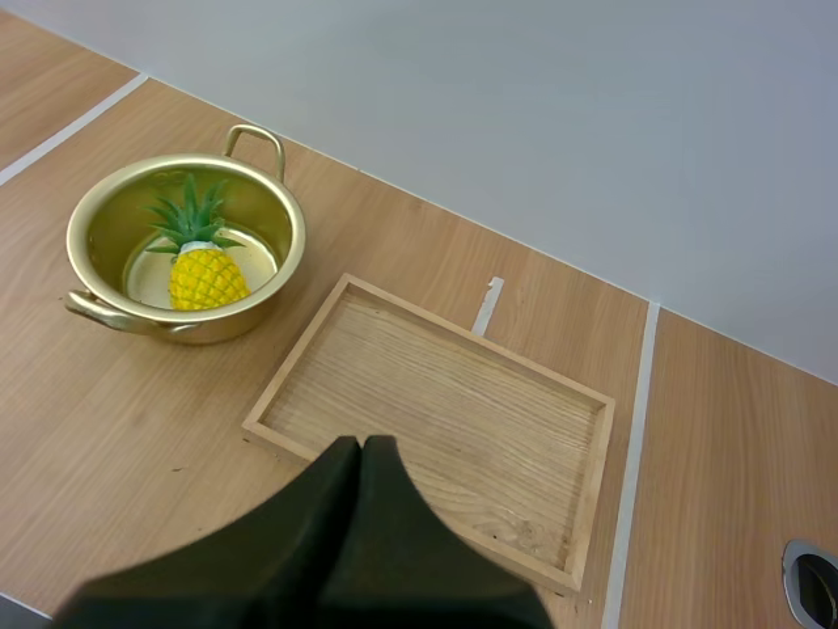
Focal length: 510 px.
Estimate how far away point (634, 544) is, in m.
0.394
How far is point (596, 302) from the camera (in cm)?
51.9
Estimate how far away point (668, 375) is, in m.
0.489
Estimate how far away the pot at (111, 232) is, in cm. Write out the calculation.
Real size ≈ 15.8 cm
Edge pixels: (149, 159), (216, 341)
Apparent size = sqrt((216 - 149)^2 + (341 - 159)^2) = 194 px
Depth = focal length * real size / apparent size = 510 * 15.8 / 194 = 41.5 cm
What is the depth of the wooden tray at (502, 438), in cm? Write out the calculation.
Real size ≈ 26.1 cm
Edge pixels: (293, 347), (596, 503)
Apparent size = sqrt((596 - 293)^2 + (503 - 347)^2) = 341 px
Depth = focal length * real size / apparent size = 510 * 26.1 / 341 = 39.0 cm
